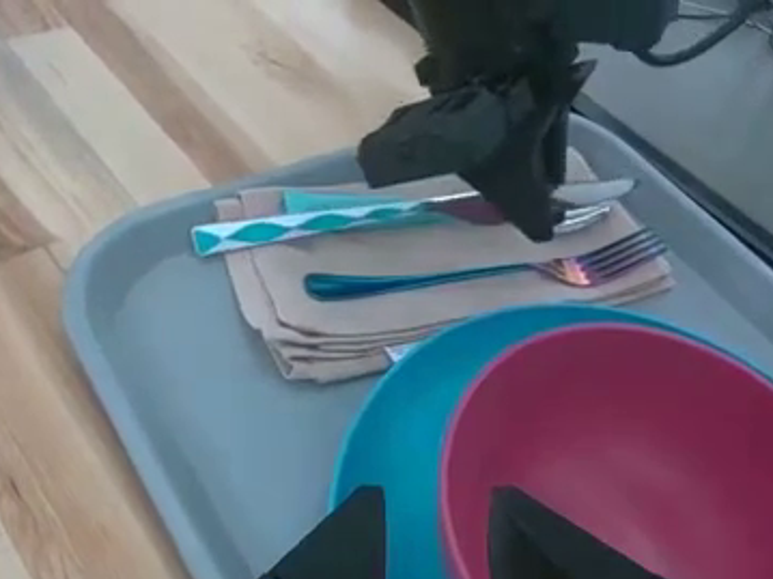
- Could you estimate how far the teal-handled knife located at column 586, row 201 is from the camera? Measure in inches. Just the number.
= 17.1
- how far left or right do the fingers have to go to be in line with the cutlery located at column 586, row 270
Measure in inches. Just the number. Positive means left.
= -4.3
- In its own camera frame, must the tool tip rise or drop to point straight at the teal-handled knife located at column 586, row 201?
= up
- Does the hand's line of travel pass the tan napkin located at column 328, row 336 at a distance of 1in or less? Return a boolean.
= False
